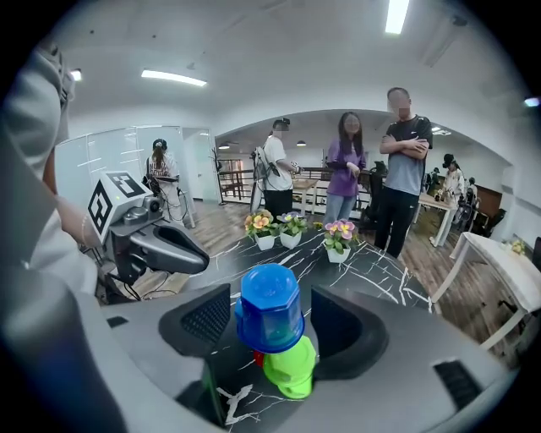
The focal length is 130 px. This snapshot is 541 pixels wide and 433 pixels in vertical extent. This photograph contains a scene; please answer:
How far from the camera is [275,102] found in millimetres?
2057

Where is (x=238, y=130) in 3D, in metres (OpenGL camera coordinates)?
(-0.809, 2.347, -2.841)

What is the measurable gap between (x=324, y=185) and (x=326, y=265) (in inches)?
111.54

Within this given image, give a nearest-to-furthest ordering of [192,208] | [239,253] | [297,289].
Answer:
[297,289] → [239,253] → [192,208]

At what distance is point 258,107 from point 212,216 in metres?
2.724

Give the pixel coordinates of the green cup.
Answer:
(291, 365)

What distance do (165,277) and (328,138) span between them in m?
4.247

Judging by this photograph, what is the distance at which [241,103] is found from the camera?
7.767ft

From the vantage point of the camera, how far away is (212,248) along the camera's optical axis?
69.96 inches

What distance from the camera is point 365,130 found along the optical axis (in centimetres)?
239.9

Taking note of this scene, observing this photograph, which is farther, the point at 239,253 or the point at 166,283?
the point at 166,283

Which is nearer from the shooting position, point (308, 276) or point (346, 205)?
point (308, 276)

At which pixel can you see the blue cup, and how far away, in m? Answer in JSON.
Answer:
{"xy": [269, 309], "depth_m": 0.077}

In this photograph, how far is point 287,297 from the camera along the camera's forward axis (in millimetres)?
84

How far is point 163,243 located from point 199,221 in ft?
9.669

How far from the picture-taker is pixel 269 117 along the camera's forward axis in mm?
2283

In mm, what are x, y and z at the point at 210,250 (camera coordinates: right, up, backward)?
(-849, -417, -1713)

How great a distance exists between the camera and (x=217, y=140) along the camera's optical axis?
3.408m

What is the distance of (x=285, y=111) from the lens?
2.073 meters
